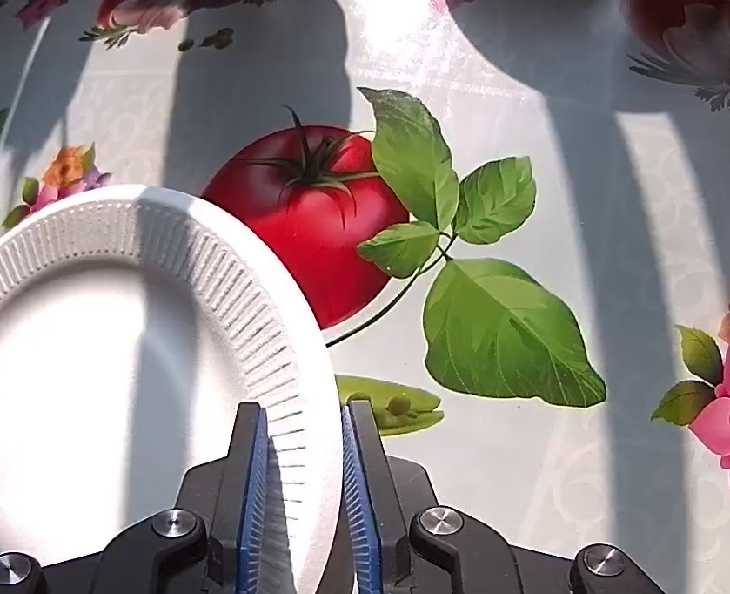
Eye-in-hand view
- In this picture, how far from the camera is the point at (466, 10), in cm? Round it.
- About 17 centimeters.
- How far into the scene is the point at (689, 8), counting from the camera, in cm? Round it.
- 15 centimeters or so.
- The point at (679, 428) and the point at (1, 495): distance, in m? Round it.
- approx 0.21 meters
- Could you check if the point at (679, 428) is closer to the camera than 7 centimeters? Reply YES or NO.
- NO.
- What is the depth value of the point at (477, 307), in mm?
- About 137 millimeters.
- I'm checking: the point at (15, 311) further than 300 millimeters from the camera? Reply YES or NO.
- NO.
